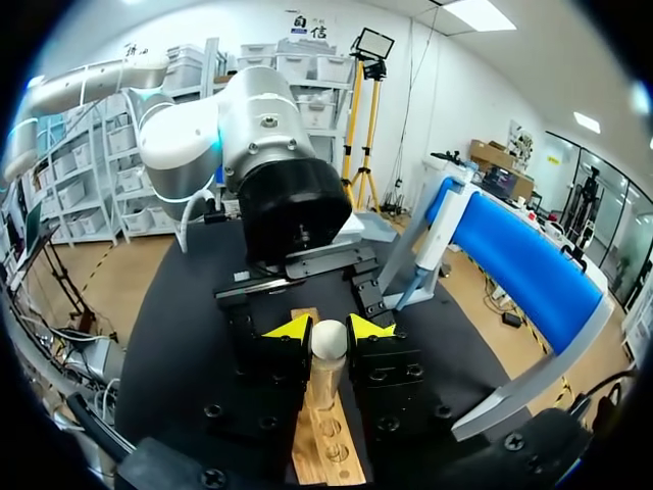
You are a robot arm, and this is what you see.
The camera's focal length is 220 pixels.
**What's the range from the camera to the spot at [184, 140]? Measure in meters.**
0.167 m.

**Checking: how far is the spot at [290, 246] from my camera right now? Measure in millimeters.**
141 mm.

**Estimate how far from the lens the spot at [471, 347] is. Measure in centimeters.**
31.0 cm.

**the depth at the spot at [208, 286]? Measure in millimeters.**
400 mm.

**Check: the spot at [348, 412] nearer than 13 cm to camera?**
No.

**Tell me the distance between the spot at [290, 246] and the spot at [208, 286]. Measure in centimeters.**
36.3 cm.

